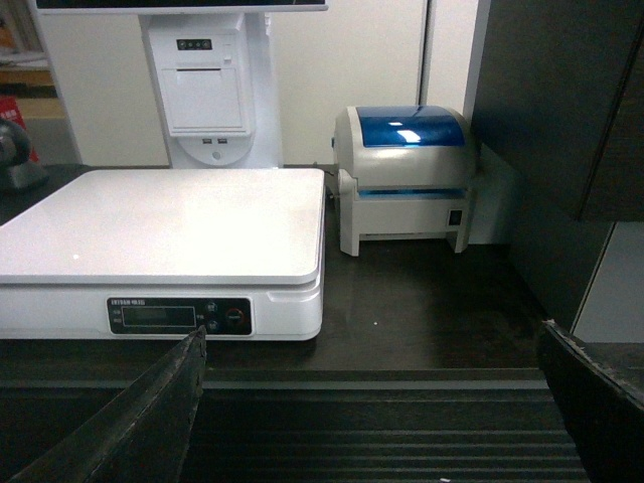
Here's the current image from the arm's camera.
How big is the gap between the gripper tips and the printer (centimeters)?

It's 41.7 centimeters.

